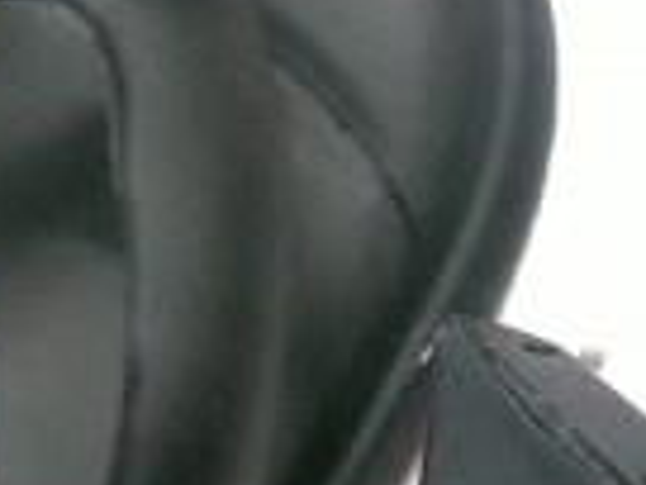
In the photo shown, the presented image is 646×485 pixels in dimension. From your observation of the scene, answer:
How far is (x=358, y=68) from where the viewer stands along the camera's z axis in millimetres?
189

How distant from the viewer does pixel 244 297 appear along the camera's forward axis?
13.9 cm

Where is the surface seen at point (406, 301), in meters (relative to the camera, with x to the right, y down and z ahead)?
(0.012, 0.010, 0.169)

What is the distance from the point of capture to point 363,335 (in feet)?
0.549

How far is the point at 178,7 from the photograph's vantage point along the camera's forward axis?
0.148 metres

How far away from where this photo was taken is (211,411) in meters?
0.133

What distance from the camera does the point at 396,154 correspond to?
182mm

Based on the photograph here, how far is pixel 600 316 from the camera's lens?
1.211 feet

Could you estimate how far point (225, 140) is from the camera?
5.60 inches

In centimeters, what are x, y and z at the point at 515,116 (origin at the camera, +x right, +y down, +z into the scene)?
(3.0, -2.0, 17.9)

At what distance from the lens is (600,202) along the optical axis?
0.386 m
